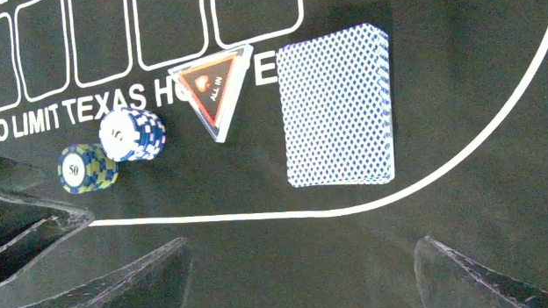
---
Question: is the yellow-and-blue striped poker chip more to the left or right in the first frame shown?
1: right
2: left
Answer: 2

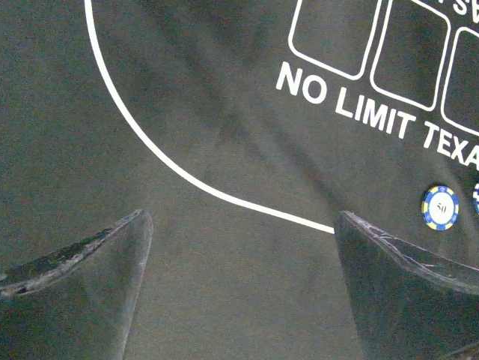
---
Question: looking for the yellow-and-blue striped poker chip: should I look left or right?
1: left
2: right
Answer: 2

